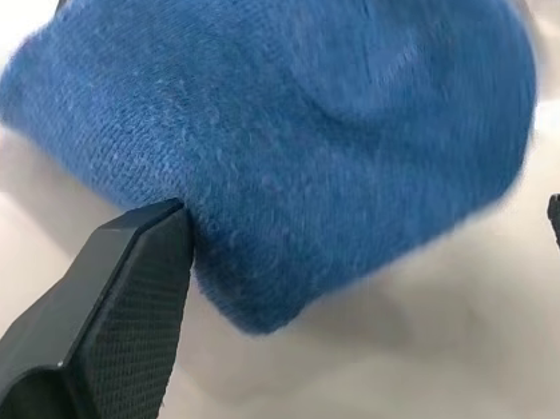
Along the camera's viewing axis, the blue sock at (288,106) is 0.10 m out.
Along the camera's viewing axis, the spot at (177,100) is 0.10 m out.
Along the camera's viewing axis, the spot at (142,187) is 0.11 m out.
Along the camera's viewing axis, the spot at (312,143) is 0.10 m out.
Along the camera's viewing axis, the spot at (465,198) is 0.10 m out.
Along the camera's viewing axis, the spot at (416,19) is 0.09 m out.
